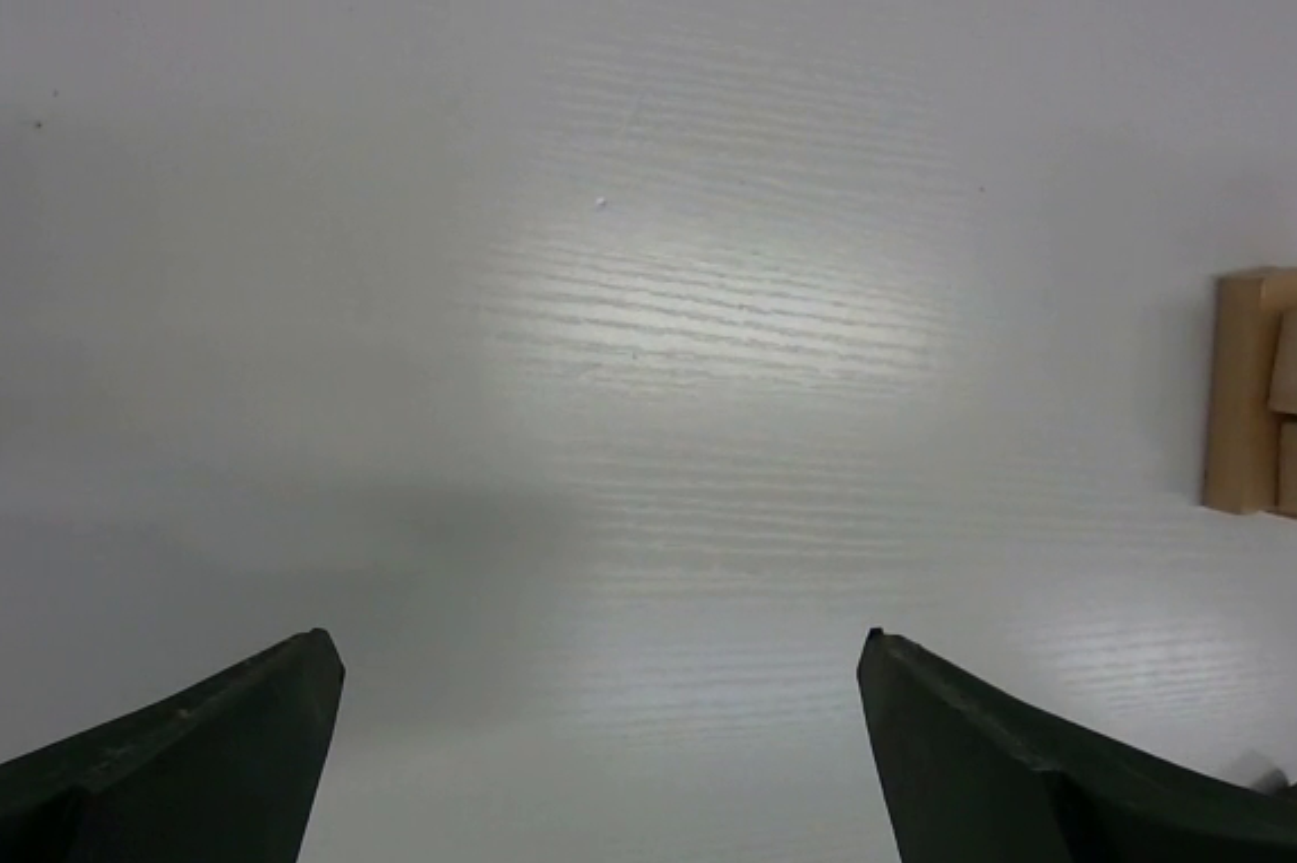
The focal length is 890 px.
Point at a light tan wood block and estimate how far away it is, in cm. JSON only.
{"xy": [1241, 473], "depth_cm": 28.0}
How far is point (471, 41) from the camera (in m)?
0.19
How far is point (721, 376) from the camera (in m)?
0.23
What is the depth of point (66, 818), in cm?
7.9
